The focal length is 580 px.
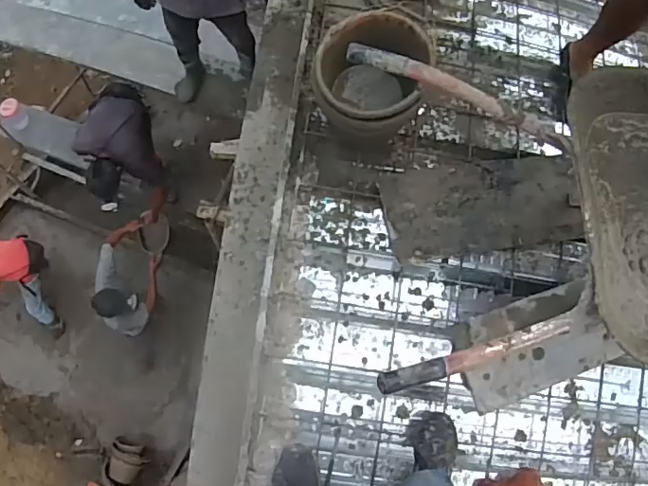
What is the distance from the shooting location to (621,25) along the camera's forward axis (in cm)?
132.6

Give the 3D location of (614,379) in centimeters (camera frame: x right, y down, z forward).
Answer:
(80.1, 35.0, 142.1)

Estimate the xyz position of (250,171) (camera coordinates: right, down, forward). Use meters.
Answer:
(-0.239, -0.238, 1.895)

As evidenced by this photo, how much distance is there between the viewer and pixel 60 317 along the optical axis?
415.6 cm

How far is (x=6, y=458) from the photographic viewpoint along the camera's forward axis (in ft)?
12.53

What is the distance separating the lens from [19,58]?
5.25m

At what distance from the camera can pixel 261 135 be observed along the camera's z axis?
1.91m

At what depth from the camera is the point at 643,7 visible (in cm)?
120.2

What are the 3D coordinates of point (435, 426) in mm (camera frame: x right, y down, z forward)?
(274, 438, 1339)

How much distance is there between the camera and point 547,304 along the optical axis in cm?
144.2

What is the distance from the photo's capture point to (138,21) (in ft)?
10.16

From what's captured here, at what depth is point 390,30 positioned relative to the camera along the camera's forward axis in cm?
130.1
